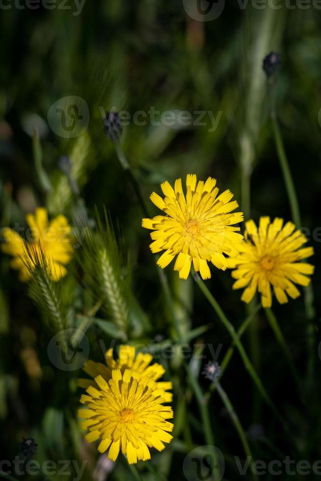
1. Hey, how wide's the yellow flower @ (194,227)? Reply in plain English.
I'd say 1.4 inches.
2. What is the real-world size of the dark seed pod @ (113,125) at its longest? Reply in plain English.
It's about 0.4 inches long.
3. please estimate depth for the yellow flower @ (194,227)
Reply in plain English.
9.6 inches or so.
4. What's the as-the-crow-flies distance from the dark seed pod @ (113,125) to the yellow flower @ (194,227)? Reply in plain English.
approx 2.0 inches
